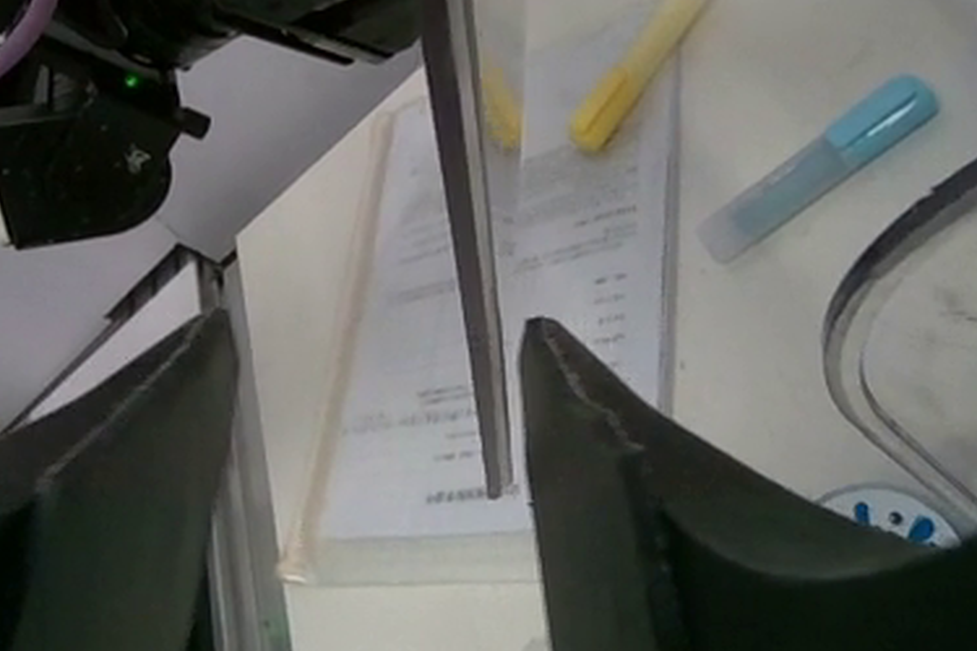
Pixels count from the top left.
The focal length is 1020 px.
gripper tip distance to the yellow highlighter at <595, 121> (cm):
43.4
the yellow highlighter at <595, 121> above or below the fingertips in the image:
above
